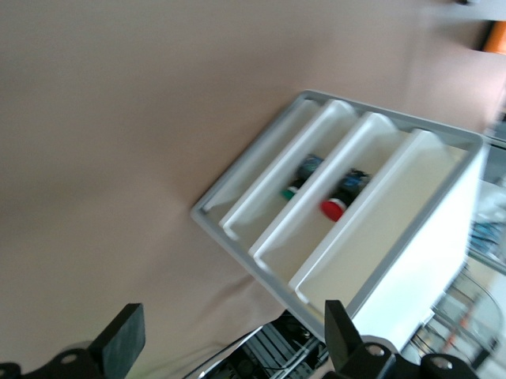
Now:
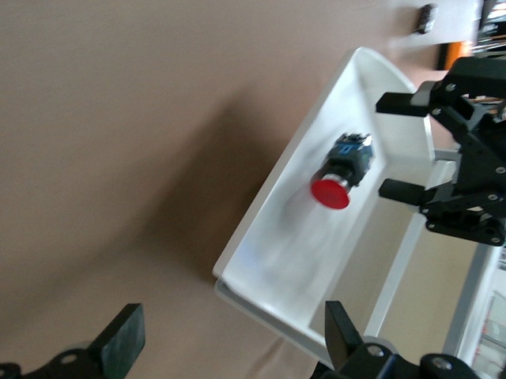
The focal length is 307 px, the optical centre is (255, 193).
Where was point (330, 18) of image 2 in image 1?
out of view
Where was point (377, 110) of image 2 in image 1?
moved
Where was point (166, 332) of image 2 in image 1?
[141, 238]
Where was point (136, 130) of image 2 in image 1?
[132, 45]
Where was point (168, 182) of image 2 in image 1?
[158, 102]
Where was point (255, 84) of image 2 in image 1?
[260, 24]
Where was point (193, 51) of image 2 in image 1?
out of view
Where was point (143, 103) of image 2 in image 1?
[142, 20]
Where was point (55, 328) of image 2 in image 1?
[43, 206]
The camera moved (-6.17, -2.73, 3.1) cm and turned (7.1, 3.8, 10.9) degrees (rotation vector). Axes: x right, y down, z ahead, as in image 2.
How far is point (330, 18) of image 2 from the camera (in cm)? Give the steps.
Same point in image 1: out of view, so can't triangulate
Estimated depth ≈ 49.3 cm
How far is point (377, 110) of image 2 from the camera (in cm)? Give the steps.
Same point in image 1: it moved, so can't triangulate
Estimated depth ≈ 29.4 cm
